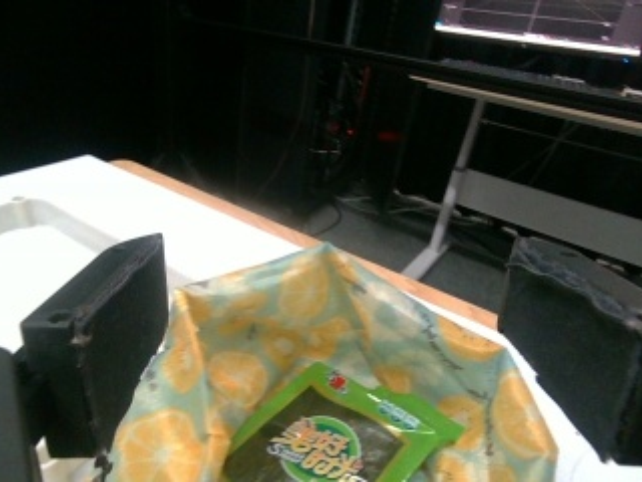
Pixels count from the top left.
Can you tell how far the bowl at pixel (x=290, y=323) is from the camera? not in frame
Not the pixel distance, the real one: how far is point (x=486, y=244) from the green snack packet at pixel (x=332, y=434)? about 197.9 centimetres
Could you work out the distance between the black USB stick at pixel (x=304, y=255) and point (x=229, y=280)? not in view
